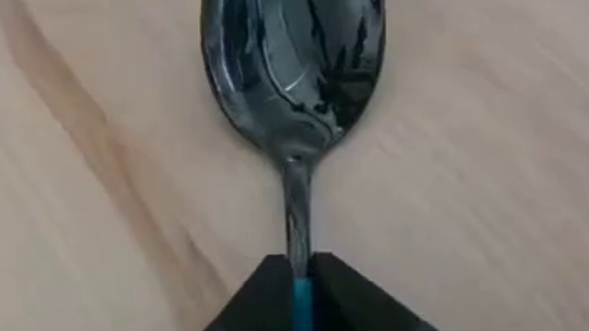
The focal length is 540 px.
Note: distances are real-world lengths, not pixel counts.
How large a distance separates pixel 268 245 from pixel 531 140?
0.192 feet

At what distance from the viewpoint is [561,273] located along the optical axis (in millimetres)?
105

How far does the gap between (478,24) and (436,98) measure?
0.072 feet

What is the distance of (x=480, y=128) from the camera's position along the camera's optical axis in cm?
11.7

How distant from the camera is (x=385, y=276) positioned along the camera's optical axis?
103mm

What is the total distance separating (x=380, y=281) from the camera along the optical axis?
10.3 cm

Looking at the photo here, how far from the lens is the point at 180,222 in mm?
106

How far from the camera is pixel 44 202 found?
10.8cm

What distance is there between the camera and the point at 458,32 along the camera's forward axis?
0.414 feet

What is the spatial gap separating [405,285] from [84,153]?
71 mm

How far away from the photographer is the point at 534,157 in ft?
0.38

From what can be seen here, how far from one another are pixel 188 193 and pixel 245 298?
3.3cm

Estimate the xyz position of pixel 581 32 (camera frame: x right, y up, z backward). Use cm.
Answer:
(6.3, 2.9, -12.7)

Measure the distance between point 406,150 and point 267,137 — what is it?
30mm

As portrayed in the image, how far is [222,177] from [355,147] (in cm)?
2.8

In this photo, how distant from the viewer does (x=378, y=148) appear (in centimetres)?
11.4

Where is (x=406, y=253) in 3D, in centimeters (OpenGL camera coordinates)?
(2.1, -1.7, -10.5)

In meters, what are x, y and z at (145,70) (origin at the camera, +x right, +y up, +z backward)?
(-0.034, 0.022, -0.121)
